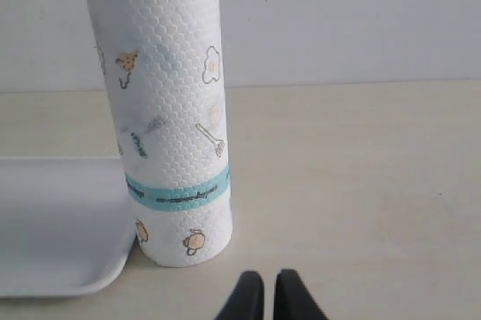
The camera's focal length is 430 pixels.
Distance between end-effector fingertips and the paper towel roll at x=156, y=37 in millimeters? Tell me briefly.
Roughly 199 mm.

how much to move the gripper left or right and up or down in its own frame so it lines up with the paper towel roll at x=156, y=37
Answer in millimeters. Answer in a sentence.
Go 67 mm left and 63 mm up.

